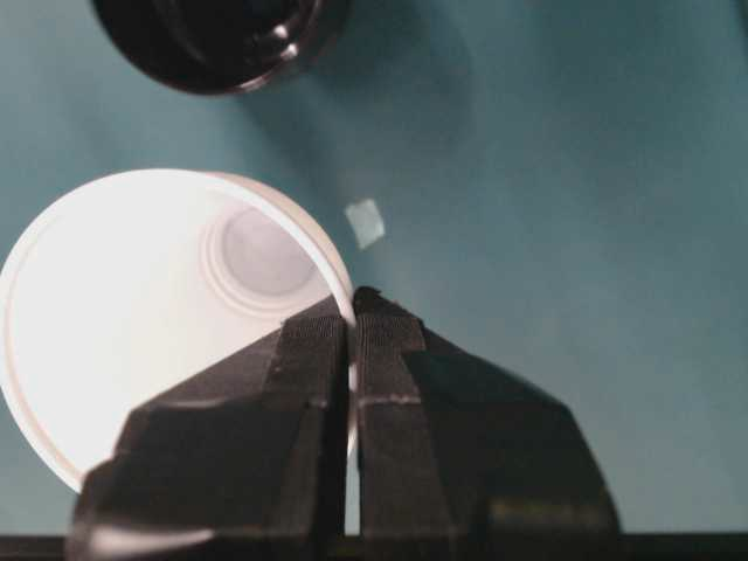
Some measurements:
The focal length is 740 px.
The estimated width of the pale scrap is 0.5 inches.
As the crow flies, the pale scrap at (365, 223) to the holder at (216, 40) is 3.5 inches.
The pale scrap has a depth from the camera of 11.6 inches.
